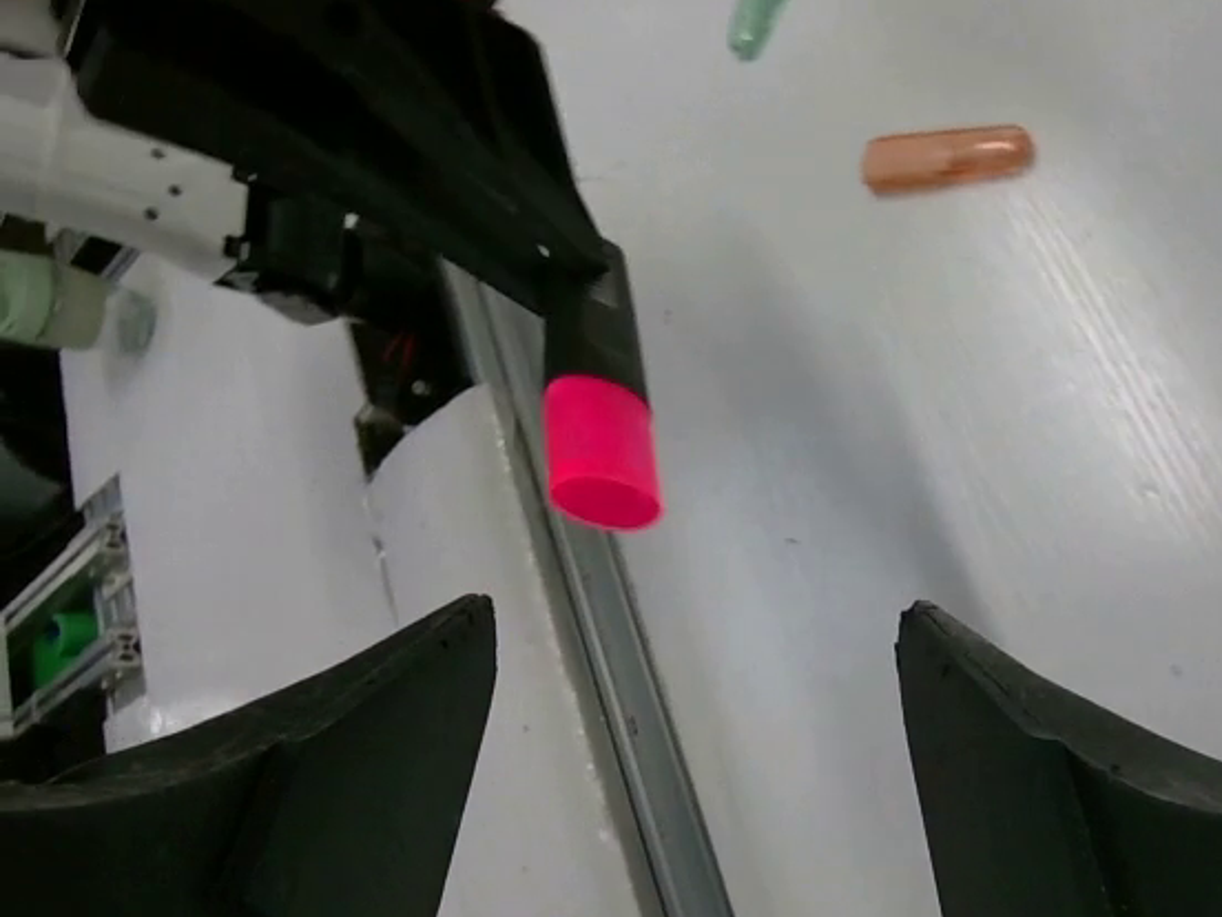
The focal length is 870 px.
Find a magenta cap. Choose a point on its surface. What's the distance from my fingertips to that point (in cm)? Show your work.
Where the fingertips would meet: pixel (693, 617), depth ≈ 14.9 cm
Magenta cap: pixel (603, 468), depth ≈ 19.2 cm
Forward = object depth - fingertip depth = 19.2 - 14.9 = 4.3 cm
Right of the fingertips ≈ -2.2 cm
Down from the fingertips ≈ -2.7 cm
Distance = √(forward² + right² + down²) = √(4.3² + (-2.2)² + (-2.7)²) = 5.5 cm
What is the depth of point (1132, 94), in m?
0.40
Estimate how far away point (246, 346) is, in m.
0.78
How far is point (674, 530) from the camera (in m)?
0.51
